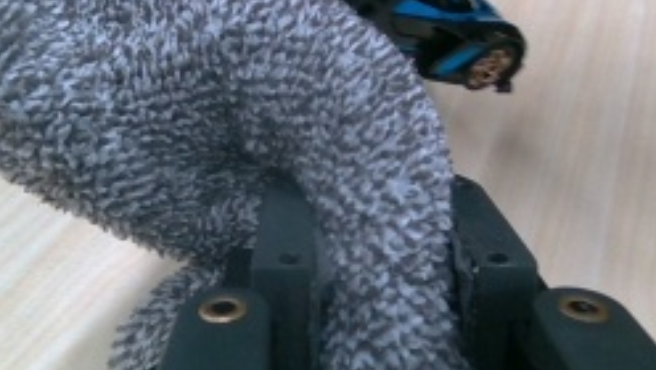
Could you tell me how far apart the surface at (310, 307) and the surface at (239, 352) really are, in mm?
16mm.
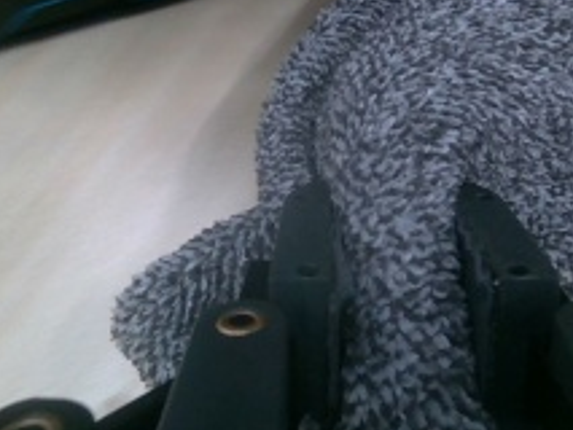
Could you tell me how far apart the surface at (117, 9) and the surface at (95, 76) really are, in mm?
21mm.
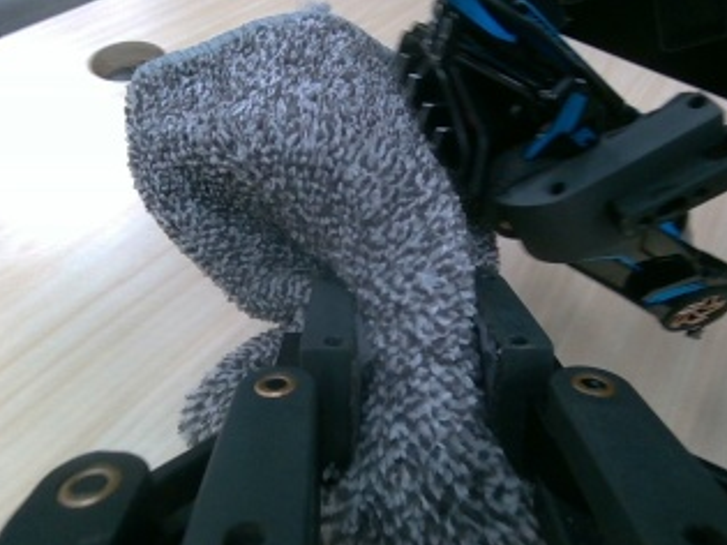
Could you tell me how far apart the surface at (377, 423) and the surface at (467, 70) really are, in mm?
78mm.
